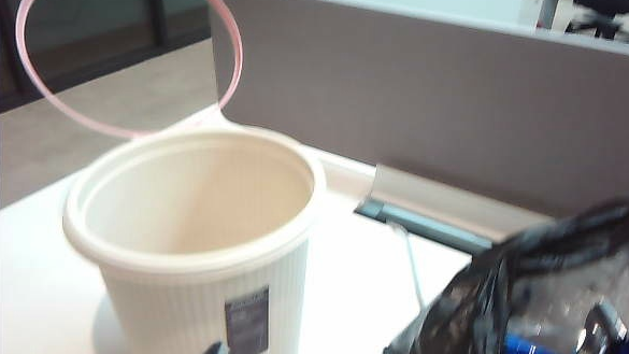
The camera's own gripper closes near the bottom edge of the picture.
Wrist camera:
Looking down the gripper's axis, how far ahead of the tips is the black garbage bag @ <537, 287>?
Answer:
10.0 inches ahead.
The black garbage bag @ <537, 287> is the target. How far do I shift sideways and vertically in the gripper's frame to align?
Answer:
It's 6.9 inches to the right and 9.8 inches down.
